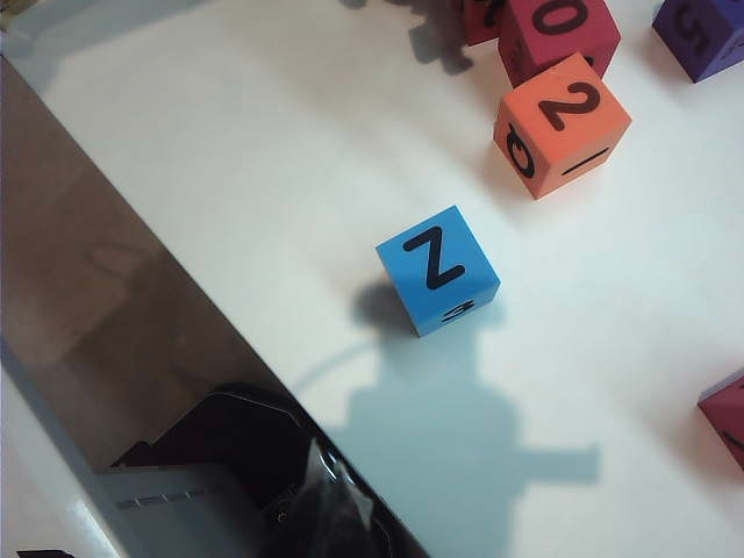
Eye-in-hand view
Relative to the purple block at pixel (701,29), the red block at pixel (543,31) is on the left in the image.
Since the blue block at pixel (443,276) won't move, the orange block at pixel (562,122) must go to the left in the image to meet it.
The purple block at pixel (701,29) is the target; the vertical direction the blue block at pixel (443,276) needs to travel in the image is up.
The vertical direction in the picture that takes the blue block at pixel (443,276) to the orange block at pixel (562,122) is up.
The vertical direction in the picture that takes the orange block at pixel (562,122) to the red block at pixel (543,31) is up.
